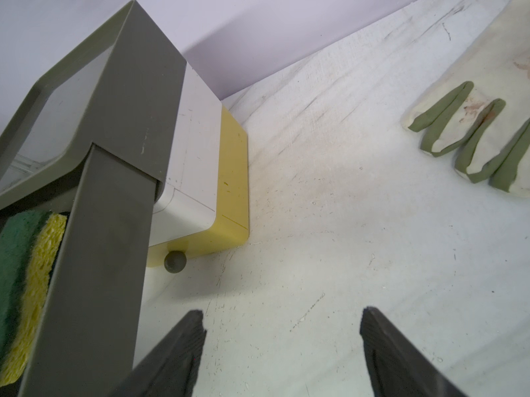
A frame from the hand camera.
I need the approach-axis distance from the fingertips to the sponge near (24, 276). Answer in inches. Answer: Around 2.4 in.
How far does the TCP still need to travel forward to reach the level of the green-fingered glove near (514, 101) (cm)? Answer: Around 18.9 cm.
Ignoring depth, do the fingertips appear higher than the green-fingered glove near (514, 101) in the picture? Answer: No.
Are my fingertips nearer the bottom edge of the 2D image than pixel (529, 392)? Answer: No.
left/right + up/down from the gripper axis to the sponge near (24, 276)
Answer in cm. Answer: Left: 19.6 cm, then down: 4.1 cm.
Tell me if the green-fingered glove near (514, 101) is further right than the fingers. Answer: Yes.
